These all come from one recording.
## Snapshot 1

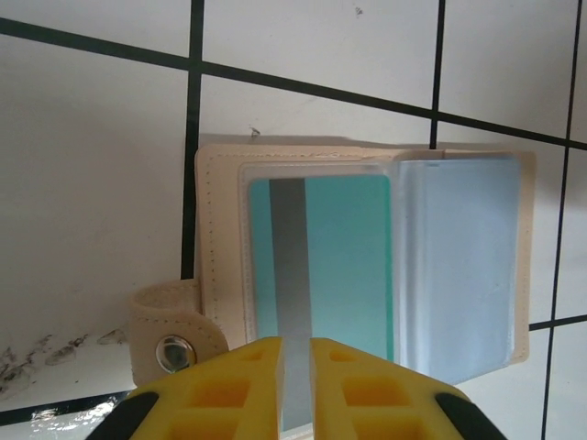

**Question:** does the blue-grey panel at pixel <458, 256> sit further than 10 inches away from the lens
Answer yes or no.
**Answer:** no

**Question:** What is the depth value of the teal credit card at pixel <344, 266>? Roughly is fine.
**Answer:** 5 inches

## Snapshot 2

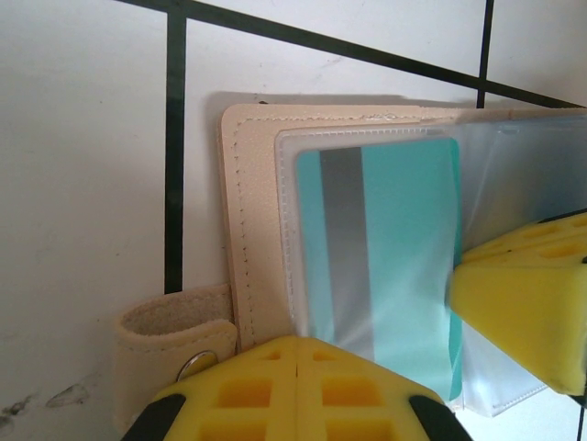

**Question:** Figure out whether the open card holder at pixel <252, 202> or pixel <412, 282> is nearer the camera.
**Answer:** the open card holder at pixel <252, 202>

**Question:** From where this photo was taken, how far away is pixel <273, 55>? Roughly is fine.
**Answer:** 3 inches

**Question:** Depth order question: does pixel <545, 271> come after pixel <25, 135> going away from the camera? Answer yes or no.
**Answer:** yes

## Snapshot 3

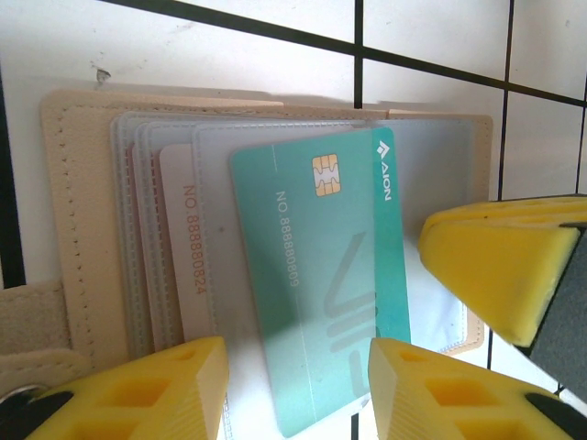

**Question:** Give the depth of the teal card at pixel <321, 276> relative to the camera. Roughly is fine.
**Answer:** 4 inches

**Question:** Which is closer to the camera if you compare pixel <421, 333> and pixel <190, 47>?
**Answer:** pixel <190, 47>

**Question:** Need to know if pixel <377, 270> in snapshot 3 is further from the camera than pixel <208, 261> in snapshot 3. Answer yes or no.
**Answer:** yes

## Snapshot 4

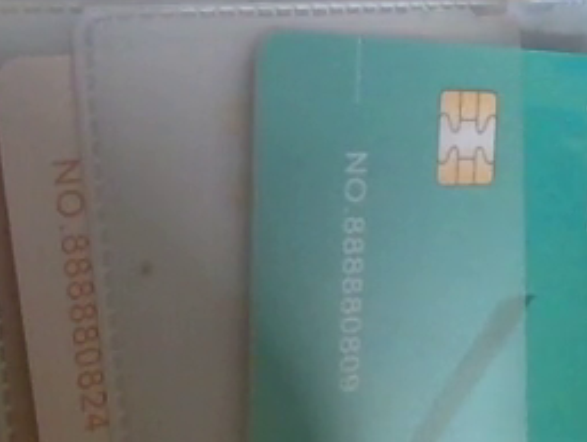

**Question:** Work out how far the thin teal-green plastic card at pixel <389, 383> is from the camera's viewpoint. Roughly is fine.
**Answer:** 4 inches

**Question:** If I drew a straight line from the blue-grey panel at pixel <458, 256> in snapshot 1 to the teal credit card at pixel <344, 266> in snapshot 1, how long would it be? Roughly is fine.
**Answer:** 2 inches

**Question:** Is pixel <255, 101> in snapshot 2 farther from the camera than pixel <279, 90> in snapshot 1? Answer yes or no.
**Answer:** no

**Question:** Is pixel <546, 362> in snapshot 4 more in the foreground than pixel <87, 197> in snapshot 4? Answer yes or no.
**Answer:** no

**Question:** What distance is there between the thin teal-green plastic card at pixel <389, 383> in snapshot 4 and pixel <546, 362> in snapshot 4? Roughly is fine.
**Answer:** 1 inch

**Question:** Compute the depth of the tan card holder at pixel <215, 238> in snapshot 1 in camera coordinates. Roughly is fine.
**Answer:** 4 inches

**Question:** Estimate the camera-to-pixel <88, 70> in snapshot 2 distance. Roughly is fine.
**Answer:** 3 inches

